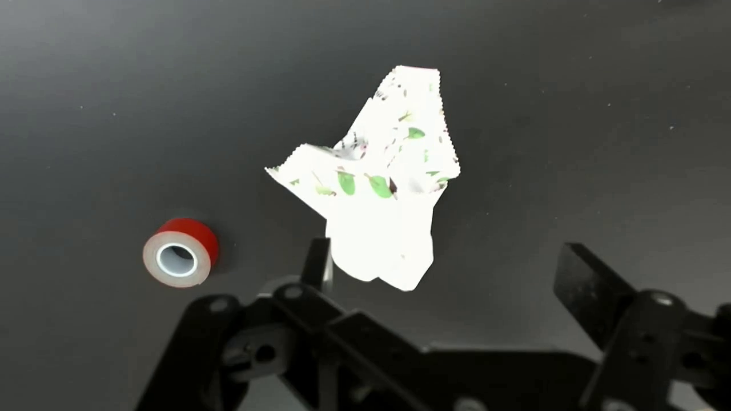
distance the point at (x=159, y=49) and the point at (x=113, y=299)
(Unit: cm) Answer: 22.2 cm
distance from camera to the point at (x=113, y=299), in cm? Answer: 37.0 cm
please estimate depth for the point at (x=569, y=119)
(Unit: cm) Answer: 32.0 cm
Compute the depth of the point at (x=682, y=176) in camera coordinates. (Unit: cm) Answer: 34.3 cm
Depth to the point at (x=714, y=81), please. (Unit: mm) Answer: 312 mm
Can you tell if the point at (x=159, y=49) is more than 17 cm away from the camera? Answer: Yes
